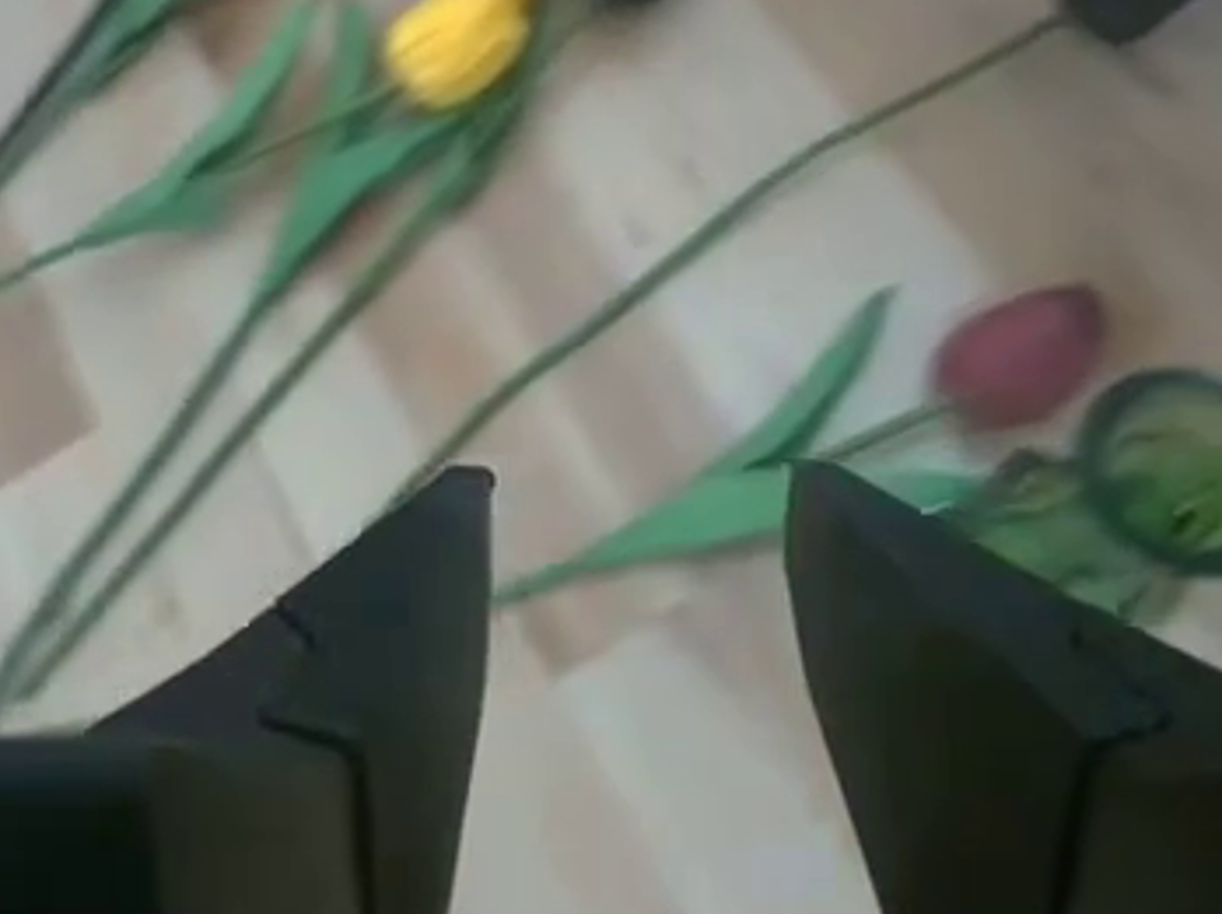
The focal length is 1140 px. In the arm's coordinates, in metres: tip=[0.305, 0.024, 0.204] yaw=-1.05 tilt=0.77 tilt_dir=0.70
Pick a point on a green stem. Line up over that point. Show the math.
Green stem: at (50, 257)
Where the gripper would land: (710, 683)
Gap right in the picture ≈ -0.217 m
Gap up in the picture ≈ 0.141 m
Picture right, in the arm's axes = (cos(yaw), sin(yaw)) = (cos(-1.05), sin(-1.05)) = (0.498, -0.867)
Picture up, in the arm's axes = (-sin(yaw), cos(yaw)) = (0.867, 0.498)
Move = gap right × picture right + gap up × picture up = -0.217 × (0.498, -0.867) + 0.141 × (0.867, 0.498) = (0.014, 0.258) m
Goal = tip + move = (0.305, 0.024) + (0.014, 0.258) = (0.319, 0.282) m
Length of the move = √(0.014² + 0.258²) = 0.258 m
Lined up before the move (within 0.02 m)? 0.258 ≥ 0.02, so no
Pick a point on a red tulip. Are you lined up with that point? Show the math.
Red tulip: at (1013, 358)
Where the gripper would land: (710, 683)
Gap right in the picture ≈ 0.090 m
Gap up in the picture ≈ 0.087 m
Picture right, in the arm's axes = (cos(yaw), sin(yaw)) = (cos(-1.05), sin(-1.05)) = (0.498, -0.867)
Picture up, in the arm's axes = (-sin(yaw), cos(yaw)) = (0.867, 0.498)
Move = gap right × picture right + gap up × picture up = 0.090 × (0.498, -0.867) + 0.087 × (0.867, 0.498) = (0.120, -0.035) m
Goal = tip + move = (0.305, 0.024) + (0.120, -0.035) = (0.425, -0.011) m
Length of the move = √(0.120² + (-0.035)²) = 0.125 m
Lined up (within 0.02 m)? 0.125 ≥ 0.02, so no
